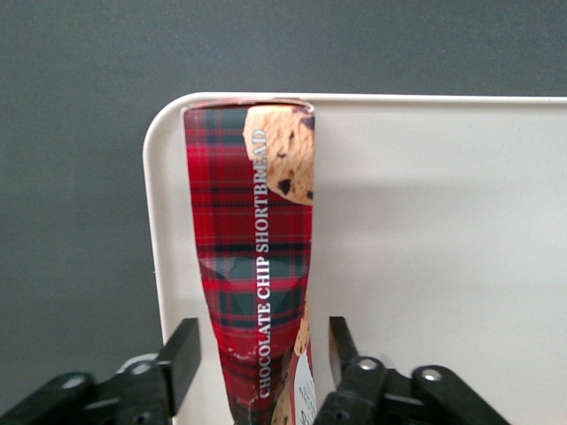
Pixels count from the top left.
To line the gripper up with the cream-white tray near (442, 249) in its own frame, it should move 4.3 inches right and 1.0 inches up.
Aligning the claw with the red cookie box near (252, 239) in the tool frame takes 0.0 inches left and 2.0 inches up.
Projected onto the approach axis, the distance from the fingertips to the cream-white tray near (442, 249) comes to 2.0 inches.
